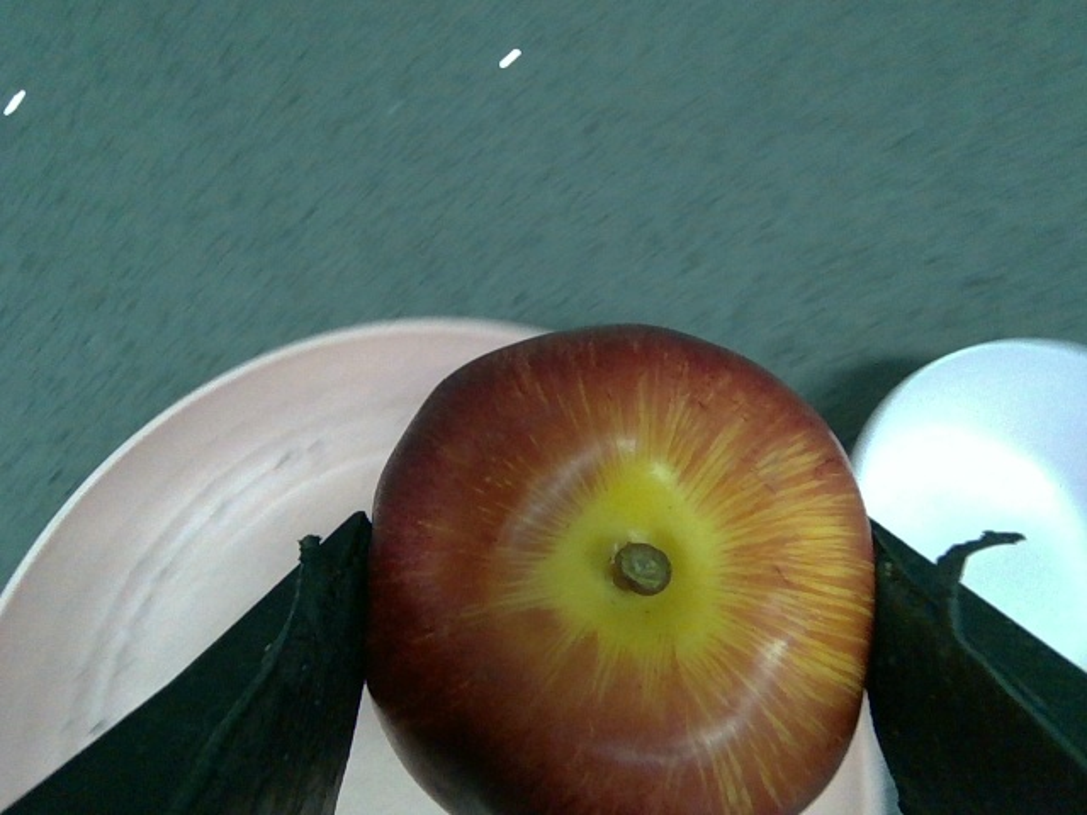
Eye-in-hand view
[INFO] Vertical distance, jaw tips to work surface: 10.0 centimetres.
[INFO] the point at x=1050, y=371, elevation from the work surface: 3.3 centimetres.
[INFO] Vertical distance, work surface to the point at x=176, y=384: 0.0 centimetres.
